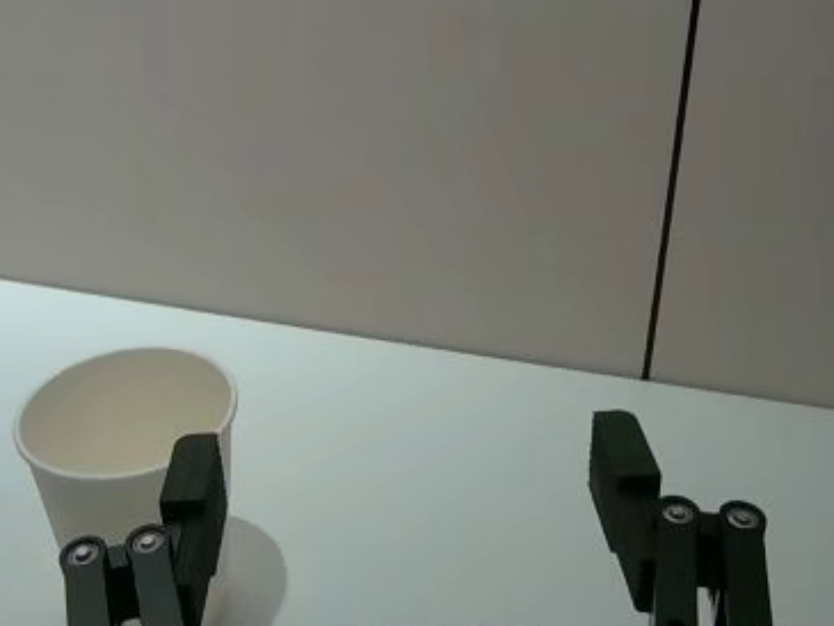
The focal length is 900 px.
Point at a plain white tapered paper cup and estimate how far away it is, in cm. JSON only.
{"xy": [99, 426], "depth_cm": 39.5}
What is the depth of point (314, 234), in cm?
59.5
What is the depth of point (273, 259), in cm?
61.3
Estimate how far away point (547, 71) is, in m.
0.507
